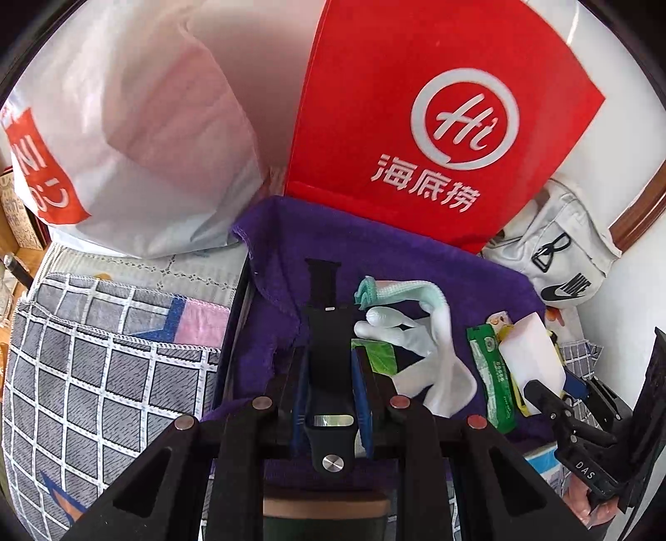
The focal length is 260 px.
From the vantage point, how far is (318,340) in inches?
5.11

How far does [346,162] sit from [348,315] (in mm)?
121

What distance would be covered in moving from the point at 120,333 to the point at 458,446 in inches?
8.79

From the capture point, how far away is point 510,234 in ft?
0.824

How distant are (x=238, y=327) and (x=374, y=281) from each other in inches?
3.75

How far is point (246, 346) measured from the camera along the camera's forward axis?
0.165m

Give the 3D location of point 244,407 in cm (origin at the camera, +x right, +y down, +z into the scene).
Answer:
(-2.8, 3.8, 7.4)

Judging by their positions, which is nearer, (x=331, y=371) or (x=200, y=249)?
(x=331, y=371)

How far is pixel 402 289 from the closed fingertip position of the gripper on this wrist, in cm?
6.1

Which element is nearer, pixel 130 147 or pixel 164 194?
pixel 130 147

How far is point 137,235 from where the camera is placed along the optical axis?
14.4cm

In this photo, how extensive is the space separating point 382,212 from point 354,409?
0.172 metres

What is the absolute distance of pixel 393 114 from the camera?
5.47 inches

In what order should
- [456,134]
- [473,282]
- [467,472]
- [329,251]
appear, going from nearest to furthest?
[467,472]
[456,134]
[329,251]
[473,282]

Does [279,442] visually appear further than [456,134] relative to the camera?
No

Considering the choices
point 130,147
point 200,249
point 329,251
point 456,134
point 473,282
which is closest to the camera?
point 130,147

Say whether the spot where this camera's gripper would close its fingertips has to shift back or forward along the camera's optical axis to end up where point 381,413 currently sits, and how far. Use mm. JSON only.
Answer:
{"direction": "back", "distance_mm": 57}

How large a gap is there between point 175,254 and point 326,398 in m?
0.163

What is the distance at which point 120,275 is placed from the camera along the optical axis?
0.552ft

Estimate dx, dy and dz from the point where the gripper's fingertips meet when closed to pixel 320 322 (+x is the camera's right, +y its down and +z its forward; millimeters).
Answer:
(-4, -17, 4)

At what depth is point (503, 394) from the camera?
206 millimetres

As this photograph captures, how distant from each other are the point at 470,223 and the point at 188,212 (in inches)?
9.75

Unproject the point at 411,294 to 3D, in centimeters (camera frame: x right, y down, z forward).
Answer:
(5.1, 0.3, 15.5)

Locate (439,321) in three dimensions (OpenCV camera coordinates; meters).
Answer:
(0.068, 0.019, 0.146)

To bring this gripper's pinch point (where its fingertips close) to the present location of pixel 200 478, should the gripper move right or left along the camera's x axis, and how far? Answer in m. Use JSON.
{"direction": "left", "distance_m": 0.038}

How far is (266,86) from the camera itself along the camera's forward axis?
0.625ft

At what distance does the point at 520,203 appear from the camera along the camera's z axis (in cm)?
18.8
